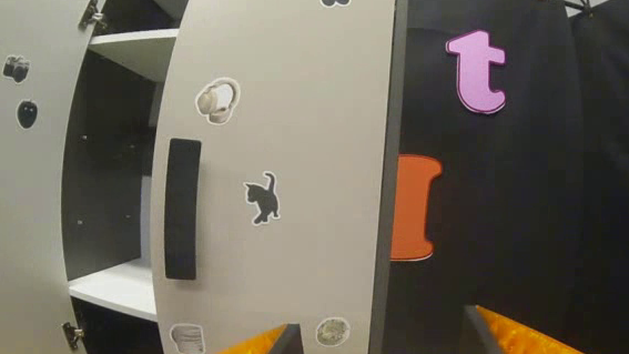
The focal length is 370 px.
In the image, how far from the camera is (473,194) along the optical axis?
0.92 m

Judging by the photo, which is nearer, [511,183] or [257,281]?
[257,281]

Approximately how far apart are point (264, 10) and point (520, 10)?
107.2 cm

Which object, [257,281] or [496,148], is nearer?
[257,281]

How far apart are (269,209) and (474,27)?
1.02 meters

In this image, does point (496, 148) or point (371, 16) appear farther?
point (496, 148)

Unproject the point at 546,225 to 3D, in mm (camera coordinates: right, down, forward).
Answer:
(681, 172, 886)

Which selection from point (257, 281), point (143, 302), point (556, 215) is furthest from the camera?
point (556, 215)

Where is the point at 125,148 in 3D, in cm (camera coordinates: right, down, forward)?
(-42.4, -6.9, 71.3)

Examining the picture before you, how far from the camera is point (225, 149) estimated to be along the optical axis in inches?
14.79

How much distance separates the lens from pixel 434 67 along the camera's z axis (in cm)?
97.0

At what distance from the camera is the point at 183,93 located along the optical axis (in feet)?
1.22

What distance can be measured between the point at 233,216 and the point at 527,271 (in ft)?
2.99

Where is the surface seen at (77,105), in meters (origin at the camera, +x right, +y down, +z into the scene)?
(-0.432, -0.136, 0.521)

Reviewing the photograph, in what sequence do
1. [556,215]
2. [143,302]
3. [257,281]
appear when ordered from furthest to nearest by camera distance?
[556,215] → [143,302] → [257,281]

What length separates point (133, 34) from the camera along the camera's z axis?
0.51 meters

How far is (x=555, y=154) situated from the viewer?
0.91m

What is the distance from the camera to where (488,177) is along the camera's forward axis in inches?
36.07

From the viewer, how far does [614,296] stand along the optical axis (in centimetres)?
71.7

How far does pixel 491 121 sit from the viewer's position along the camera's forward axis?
935 mm

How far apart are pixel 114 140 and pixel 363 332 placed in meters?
0.63

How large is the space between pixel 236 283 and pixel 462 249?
0.73 meters

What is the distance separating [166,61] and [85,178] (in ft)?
0.99
